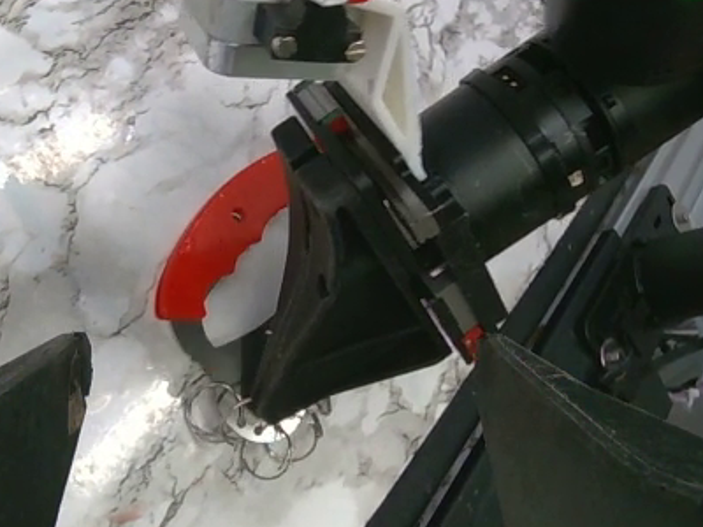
Q1. I'd like the distance from the camera to the spot at pixel <668, 283>. In meters, please. Leave out the unit.
A1. 0.498

Q2. depth of the spot at pixel <442, 257>
In meters, please. Leave out the unit.
A2. 0.225

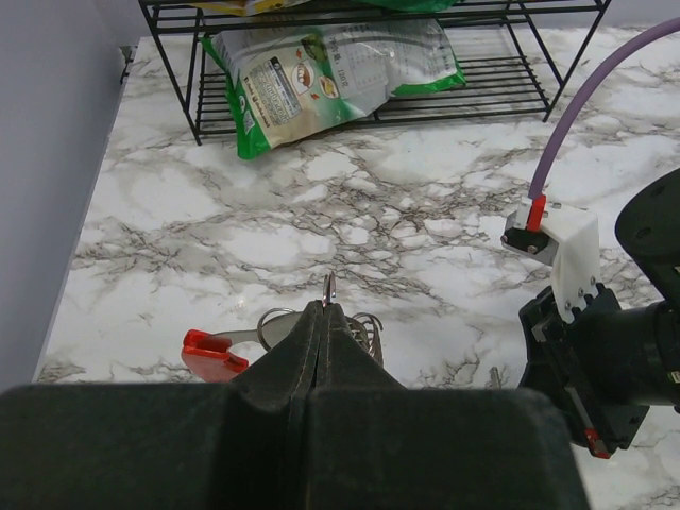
Q3. I'd like the distance from the camera to the spot at pixel <153, 74>. In meters, please. Leave out the unit.
A3. 0.553

Q4. depth of the spot at pixel <571, 249>
In meters, please. Leave out the unit.
A4. 0.246

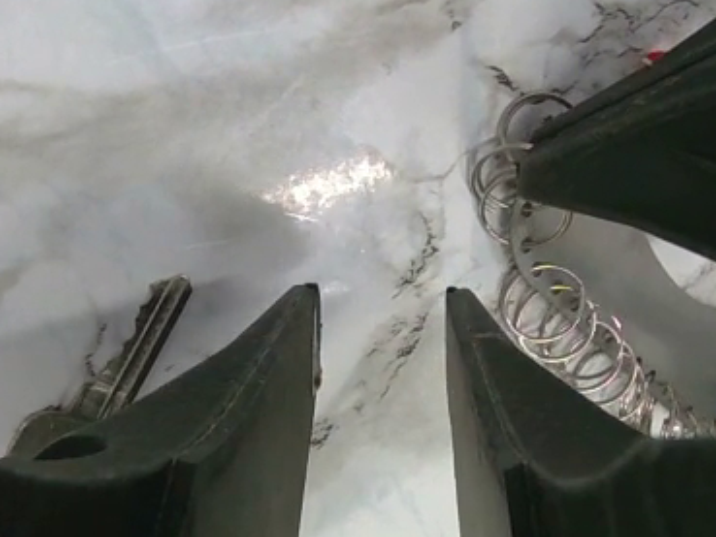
Q5. I'd like the distance from the camera to the spot at pixel <489, 462>. In meters, please. Leave out the unit.
A5. 0.076

Q6. depth of the spot at pixel <635, 479>
In meters, please. Leave out the unit.
A6. 0.038

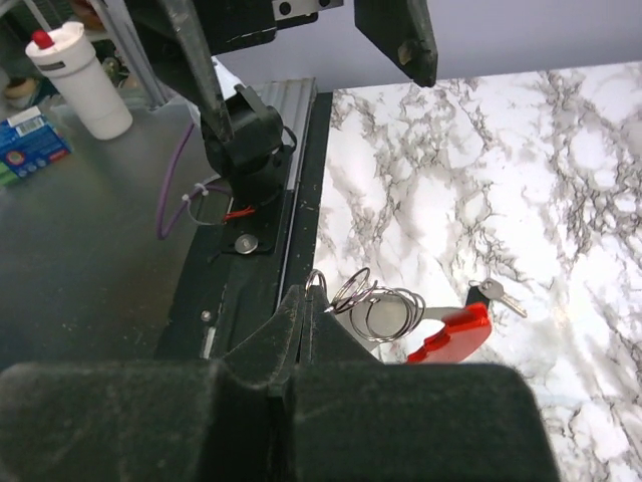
Q7. I'd like the distance from the camera to the spot at pixel <486, 259>. In meters, please. Leave out the unit.
A7. 0.432

Q8. depth of the spot at pixel <8, 149>
In meters, please. Leave out the unit.
A8. 0.620

